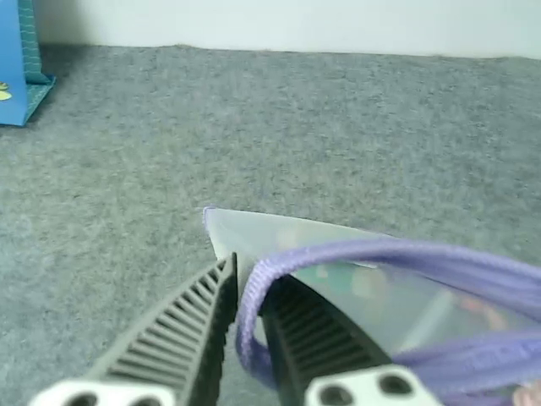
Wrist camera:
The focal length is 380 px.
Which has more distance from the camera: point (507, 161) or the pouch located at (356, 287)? point (507, 161)
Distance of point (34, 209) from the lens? 32.2 cm
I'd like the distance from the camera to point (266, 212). 33.0 cm
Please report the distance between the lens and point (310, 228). 31.8 cm
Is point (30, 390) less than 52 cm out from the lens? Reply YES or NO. YES
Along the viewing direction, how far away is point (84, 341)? 26.2 cm
